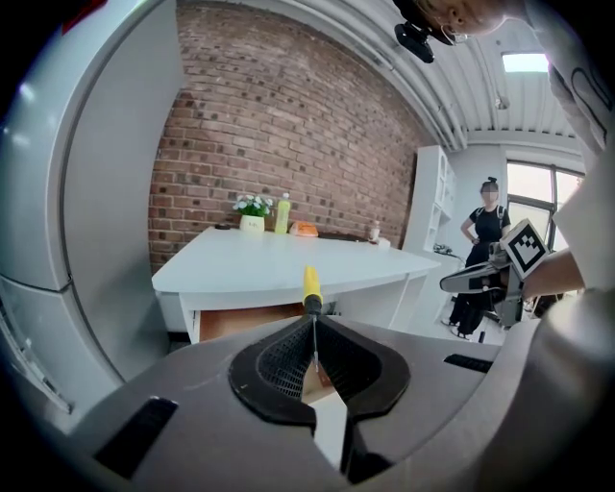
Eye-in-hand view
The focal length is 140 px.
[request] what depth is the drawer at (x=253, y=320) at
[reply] 0.390 m.
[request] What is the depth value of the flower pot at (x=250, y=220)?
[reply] 0.667 m.
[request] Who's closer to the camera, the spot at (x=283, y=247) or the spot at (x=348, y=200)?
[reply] The spot at (x=283, y=247).
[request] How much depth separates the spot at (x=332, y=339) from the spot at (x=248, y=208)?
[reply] 0.564 m.
